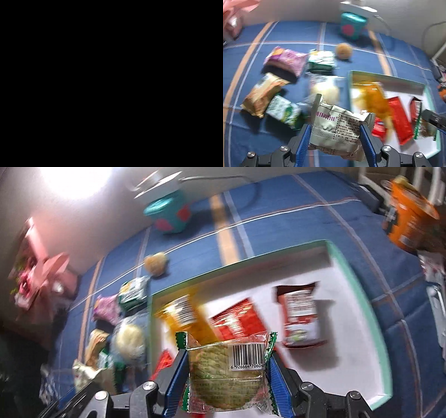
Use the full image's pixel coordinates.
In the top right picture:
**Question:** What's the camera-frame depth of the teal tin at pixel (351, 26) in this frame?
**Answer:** 32.4 cm from the camera.

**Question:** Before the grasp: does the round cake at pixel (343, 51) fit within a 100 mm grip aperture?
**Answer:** Yes

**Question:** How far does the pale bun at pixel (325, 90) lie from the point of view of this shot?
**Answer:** Estimated at 22.7 cm.

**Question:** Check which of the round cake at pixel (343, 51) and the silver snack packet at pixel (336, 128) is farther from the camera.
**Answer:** That would be the round cake.

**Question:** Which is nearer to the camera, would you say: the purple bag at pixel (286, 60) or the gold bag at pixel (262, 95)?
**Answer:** The gold bag is closest.

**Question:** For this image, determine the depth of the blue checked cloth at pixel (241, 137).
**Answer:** Maybe 18.8 cm.

